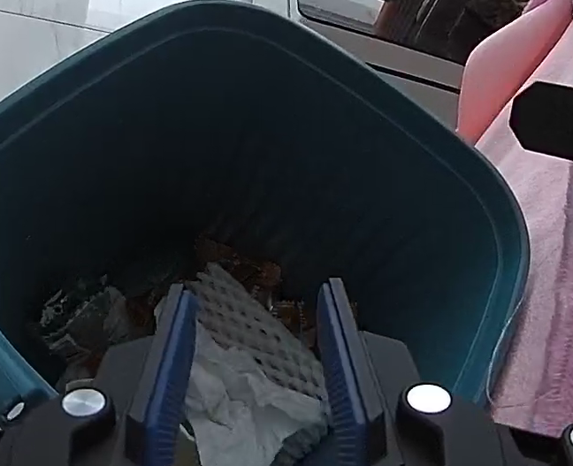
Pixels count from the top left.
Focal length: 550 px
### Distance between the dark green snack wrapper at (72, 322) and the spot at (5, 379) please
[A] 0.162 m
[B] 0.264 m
[A] 0.162 m

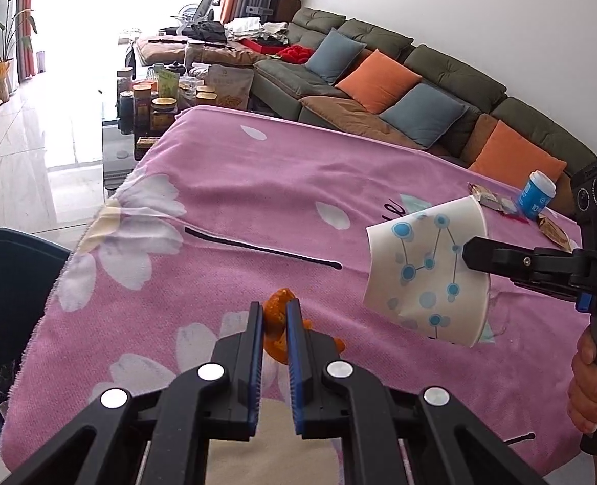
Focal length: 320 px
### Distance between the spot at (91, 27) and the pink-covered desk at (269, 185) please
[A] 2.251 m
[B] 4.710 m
[B] 4.710 m

